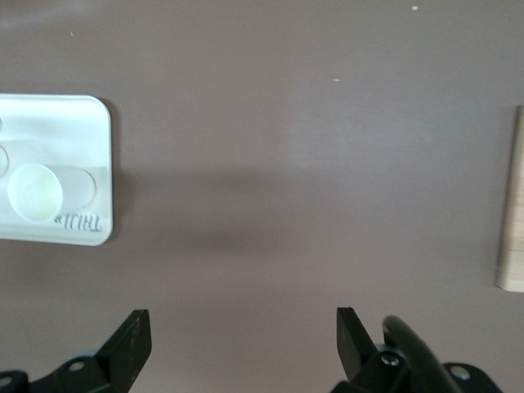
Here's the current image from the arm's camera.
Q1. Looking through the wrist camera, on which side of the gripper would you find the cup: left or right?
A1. left

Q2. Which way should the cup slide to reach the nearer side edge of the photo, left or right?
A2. left

